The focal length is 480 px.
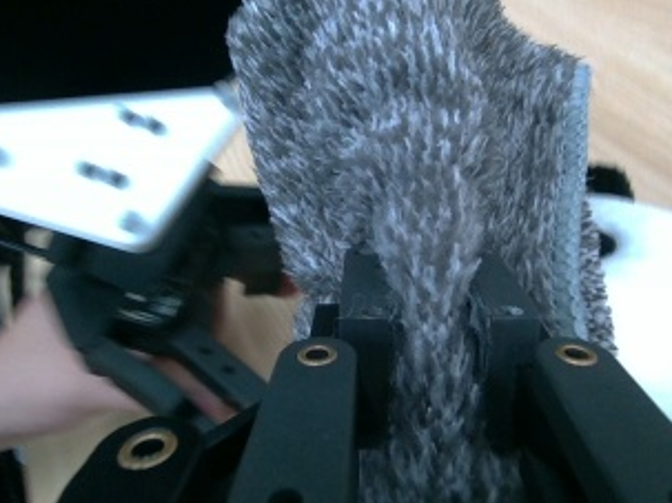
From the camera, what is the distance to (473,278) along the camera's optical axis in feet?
0.273

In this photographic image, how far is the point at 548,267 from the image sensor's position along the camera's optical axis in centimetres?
9.4

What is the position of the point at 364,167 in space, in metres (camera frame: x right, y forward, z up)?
(0.006, 0.091, 0.016)

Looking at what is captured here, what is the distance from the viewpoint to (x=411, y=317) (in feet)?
0.259

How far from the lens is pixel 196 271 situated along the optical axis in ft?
0.569

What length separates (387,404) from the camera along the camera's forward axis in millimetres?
77

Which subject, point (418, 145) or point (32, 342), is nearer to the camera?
point (418, 145)

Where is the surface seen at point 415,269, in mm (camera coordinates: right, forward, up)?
(14, 81, -3)

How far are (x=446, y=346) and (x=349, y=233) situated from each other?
0.109ft

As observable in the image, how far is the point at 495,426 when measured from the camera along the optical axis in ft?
0.245

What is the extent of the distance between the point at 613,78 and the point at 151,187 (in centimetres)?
26.5

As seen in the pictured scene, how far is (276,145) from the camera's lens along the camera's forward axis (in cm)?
11.1

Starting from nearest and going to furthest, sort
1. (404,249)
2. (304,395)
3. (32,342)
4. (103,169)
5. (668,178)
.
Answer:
(304,395), (404,249), (103,169), (32,342), (668,178)

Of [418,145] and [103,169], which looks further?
[103,169]

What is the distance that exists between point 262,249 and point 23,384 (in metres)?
0.106

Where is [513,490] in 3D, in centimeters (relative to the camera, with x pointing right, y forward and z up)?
(2.8, 7.4, -3.8)

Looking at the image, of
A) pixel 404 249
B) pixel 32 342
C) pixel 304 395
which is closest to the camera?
pixel 304 395

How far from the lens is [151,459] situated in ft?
0.188

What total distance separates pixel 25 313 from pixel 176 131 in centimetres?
11.3

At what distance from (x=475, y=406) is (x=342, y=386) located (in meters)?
0.025

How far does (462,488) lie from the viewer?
0.239 ft

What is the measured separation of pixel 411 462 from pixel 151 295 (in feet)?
0.372

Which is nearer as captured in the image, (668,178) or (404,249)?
(404,249)
